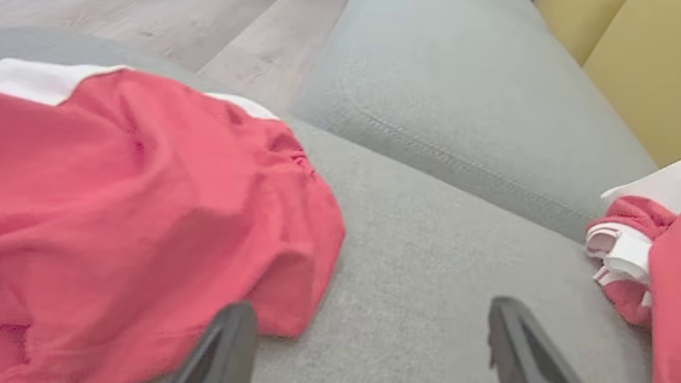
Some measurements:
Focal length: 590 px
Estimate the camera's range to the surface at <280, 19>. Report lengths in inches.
It's roughly 75.5 inches from the lens.

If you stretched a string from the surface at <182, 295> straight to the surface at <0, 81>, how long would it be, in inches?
Around 5.5 inches.

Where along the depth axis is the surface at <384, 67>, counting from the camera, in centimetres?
It's 72.5 centimetres away.

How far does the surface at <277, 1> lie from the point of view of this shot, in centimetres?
About 205.2 centimetres from the camera.

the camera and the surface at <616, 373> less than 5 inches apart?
No.

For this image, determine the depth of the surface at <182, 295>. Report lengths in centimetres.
The depth is 21.4 centimetres.

